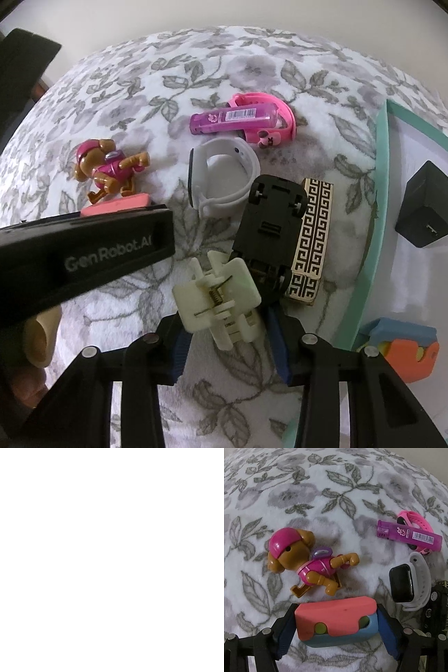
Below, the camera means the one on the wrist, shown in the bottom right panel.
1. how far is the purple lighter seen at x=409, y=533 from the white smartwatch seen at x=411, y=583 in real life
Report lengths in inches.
Best guess: 2.3 in.
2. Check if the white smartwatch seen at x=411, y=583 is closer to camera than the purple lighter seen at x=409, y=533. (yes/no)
yes
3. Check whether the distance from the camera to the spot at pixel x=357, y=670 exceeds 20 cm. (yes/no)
no
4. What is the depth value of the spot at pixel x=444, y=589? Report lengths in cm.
The depth is 10.4 cm.
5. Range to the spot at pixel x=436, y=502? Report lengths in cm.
I'd say 17.2 cm.
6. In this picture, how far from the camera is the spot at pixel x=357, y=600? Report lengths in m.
Looks like 0.102 m.
